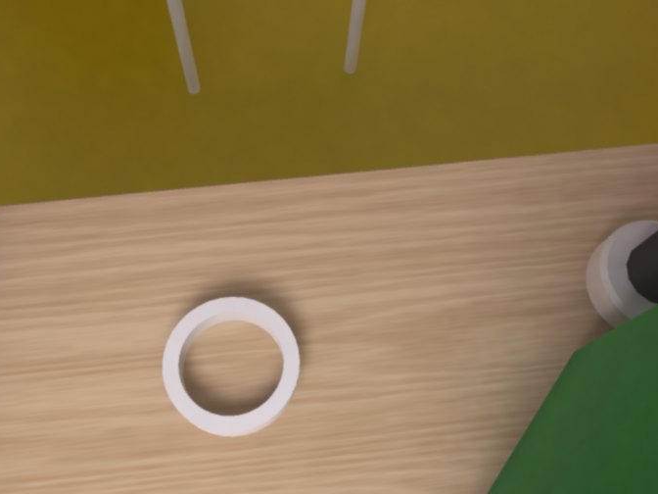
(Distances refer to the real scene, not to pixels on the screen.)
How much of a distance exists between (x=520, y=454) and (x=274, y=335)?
0.19 meters

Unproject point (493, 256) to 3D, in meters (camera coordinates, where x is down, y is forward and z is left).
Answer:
(0.008, 0.566, -0.134)

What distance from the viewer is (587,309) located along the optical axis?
554 mm

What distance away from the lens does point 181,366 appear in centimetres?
51.2

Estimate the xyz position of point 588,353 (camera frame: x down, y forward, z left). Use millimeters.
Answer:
(75, 494, -184)

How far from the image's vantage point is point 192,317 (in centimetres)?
51.0

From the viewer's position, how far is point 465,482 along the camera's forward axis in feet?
1.65

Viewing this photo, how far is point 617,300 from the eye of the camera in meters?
0.52

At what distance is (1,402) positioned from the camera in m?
0.50

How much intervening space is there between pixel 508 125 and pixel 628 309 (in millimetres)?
1204

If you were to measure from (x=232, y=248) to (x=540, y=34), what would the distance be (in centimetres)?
145.2

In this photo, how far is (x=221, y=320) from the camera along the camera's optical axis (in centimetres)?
52.9

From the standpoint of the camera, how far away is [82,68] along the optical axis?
1653 mm

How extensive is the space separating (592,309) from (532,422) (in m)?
0.11

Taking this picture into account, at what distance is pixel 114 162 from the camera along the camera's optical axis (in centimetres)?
156.8

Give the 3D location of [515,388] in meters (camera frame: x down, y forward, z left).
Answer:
(0.108, 0.528, -0.142)

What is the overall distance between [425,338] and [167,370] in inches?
7.71
